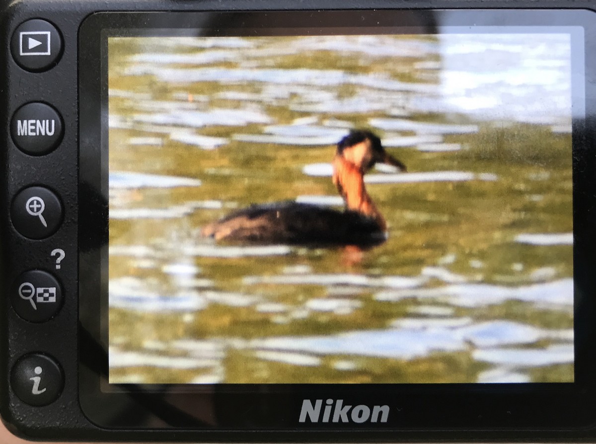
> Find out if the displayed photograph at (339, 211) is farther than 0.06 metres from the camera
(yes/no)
Yes.
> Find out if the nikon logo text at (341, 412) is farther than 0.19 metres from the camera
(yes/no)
No.
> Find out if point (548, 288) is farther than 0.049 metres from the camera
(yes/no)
Yes.
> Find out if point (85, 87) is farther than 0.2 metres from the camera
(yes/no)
No.
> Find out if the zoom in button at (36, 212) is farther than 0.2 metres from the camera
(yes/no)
No.
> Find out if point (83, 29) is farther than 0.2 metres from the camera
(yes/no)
No.
